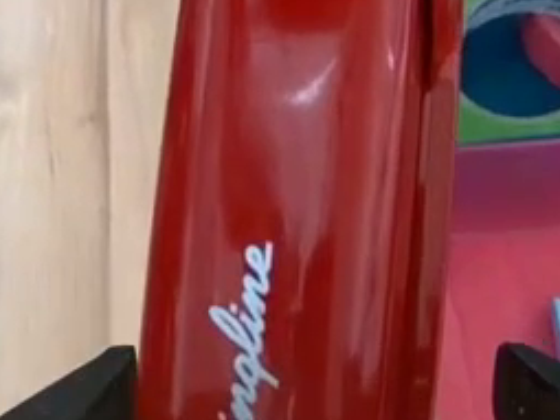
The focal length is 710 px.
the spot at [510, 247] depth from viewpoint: 36 centimeters
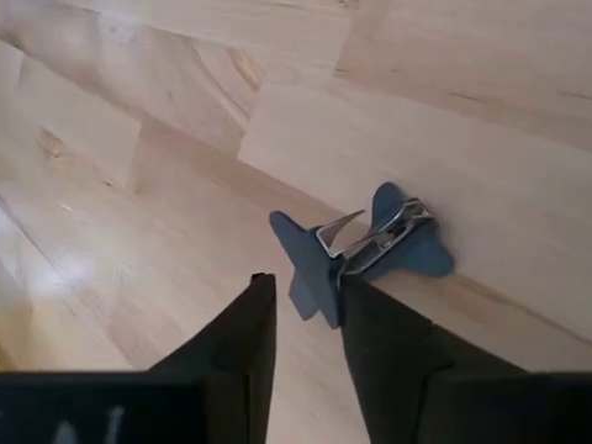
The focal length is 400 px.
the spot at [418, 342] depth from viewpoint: 7 centimeters
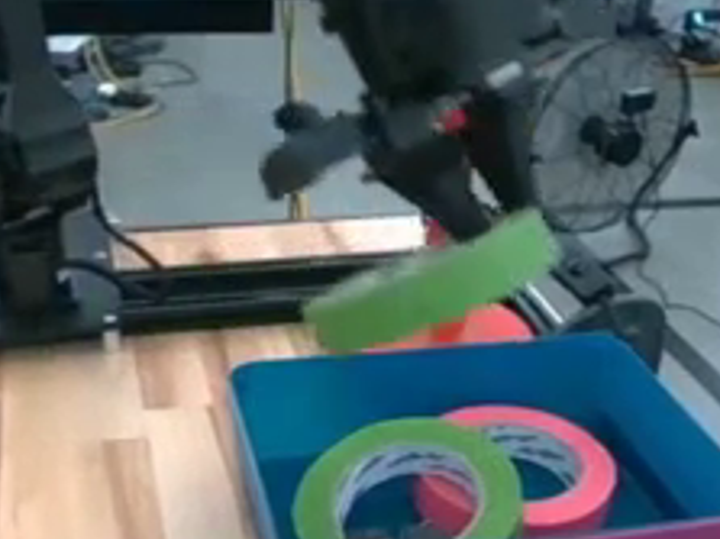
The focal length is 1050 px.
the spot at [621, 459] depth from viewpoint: 65 centimeters
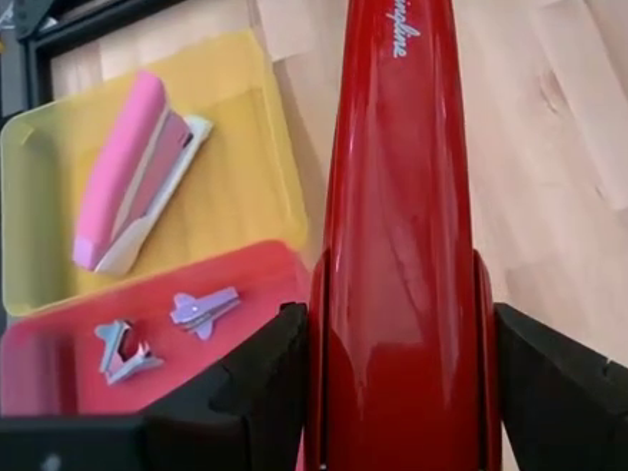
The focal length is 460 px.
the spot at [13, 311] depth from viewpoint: 39 centimeters
